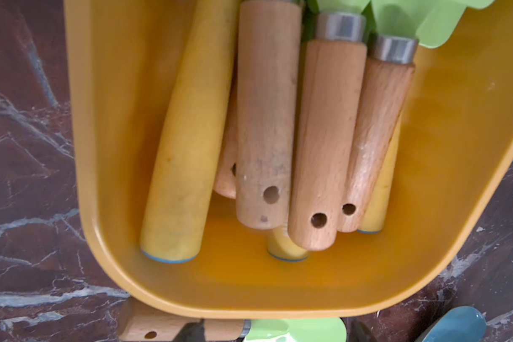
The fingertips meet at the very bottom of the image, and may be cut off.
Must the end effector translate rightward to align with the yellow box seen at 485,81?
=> Yep.
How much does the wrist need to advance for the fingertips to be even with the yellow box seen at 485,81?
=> Roughly 7 cm ahead of the tips.
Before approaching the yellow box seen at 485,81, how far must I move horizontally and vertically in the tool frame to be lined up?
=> It's 10 cm to the right and 7 cm up.
